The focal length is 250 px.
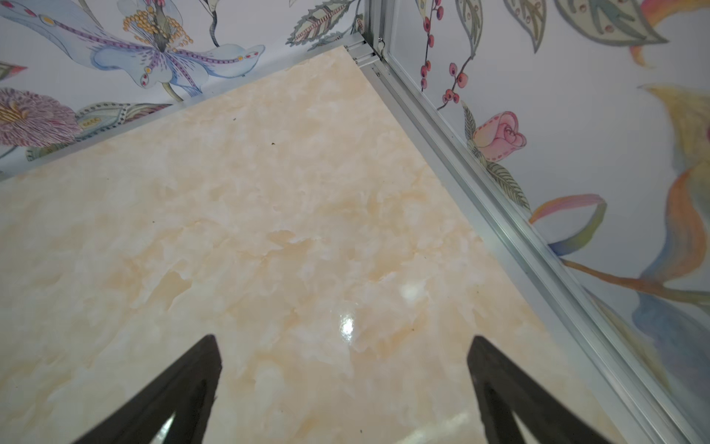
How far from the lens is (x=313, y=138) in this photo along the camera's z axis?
305 mm

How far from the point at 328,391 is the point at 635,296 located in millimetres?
283

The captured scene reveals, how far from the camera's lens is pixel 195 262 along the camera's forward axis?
24.9 cm

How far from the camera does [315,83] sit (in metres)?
0.348

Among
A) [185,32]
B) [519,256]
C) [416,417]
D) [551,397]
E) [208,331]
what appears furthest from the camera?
[185,32]

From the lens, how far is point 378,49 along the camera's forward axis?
39.9cm

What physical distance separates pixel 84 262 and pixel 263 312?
0.201m

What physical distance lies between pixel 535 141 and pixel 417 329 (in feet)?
0.716

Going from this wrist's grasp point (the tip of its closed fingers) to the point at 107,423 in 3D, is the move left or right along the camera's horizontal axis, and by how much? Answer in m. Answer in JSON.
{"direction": "left", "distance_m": 0.059}

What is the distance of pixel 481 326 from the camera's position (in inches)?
8.31

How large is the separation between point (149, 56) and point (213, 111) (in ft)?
0.271

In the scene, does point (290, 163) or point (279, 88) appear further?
point (279, 88)

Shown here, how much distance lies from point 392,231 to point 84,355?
0.298 m

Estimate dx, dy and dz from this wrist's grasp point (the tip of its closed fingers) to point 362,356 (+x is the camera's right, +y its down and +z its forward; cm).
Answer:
(1.1, 6.0, 11.2)

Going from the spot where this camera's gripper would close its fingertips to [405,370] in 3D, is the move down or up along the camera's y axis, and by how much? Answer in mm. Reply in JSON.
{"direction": "down", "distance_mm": 67}

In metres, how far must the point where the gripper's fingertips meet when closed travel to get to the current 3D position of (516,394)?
0.054

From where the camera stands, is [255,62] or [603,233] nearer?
[603,233]

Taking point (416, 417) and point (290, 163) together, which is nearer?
point (416, 417)

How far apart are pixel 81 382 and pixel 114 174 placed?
8.24 inches

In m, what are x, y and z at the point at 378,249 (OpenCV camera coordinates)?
(0.030, 0.032, 0.244)

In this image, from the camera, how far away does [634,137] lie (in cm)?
18.7

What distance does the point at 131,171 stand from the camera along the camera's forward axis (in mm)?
302

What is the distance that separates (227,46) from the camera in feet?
1.063

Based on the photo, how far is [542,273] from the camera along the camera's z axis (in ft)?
0.822

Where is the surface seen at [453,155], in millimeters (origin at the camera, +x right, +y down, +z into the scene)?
(136, -71, 317)

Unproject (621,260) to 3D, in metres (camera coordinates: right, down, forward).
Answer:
(0.248, 0.039, 0.224)

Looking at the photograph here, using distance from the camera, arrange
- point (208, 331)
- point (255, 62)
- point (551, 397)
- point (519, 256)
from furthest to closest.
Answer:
1. point (255, 62)
2. point (519, 256)
3. point (208, 331)
4. point (551, 397)
